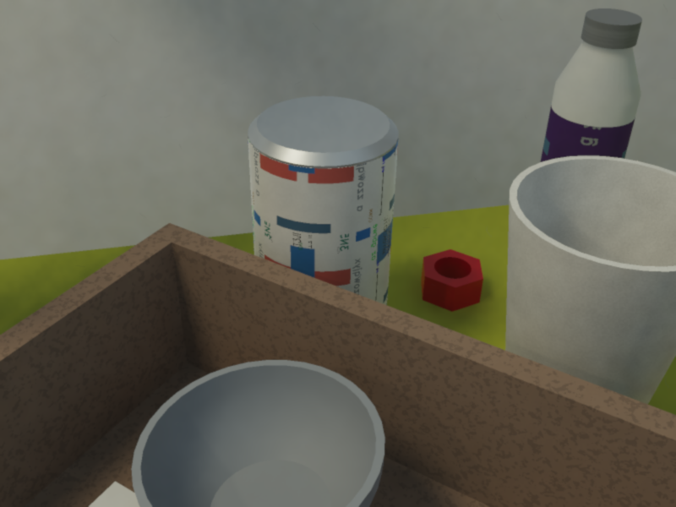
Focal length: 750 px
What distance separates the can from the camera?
310 millimetres.

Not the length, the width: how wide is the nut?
33 millimetres.

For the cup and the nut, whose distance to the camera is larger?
The nut.

